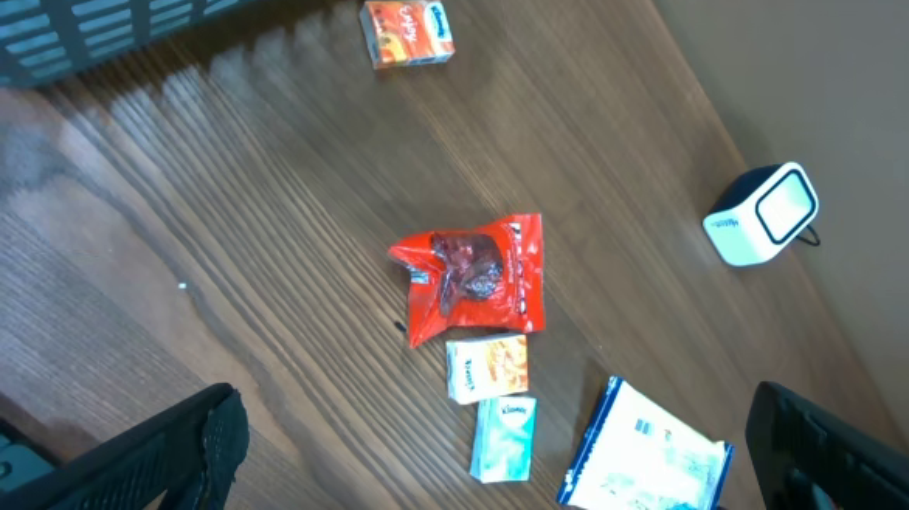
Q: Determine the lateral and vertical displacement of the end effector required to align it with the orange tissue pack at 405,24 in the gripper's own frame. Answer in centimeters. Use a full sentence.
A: Aligning the claw with the orange tissue pack at 405,24 in the tool frame takes 8.0 centimeters to the left and 4.3 centimeters up.
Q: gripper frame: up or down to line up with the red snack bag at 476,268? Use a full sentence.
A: To aim directly at the red snack bag at 476,268, the end effector must shift, in its own frame, down.
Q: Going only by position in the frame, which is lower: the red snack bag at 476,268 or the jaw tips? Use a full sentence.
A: The jaw tips are lower in the frame.
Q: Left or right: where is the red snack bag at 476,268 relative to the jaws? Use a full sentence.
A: With respect to the fingers, the red snack bag at 476,268 is located on the left.
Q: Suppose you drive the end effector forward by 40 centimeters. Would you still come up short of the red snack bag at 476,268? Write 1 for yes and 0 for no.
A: 0
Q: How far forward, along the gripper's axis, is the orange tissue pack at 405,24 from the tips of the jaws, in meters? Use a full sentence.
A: The forward offset of the orange tissue pack at 405,24 from the gripper's fingertips along the gripper's pointing direction is 0.400 meters.
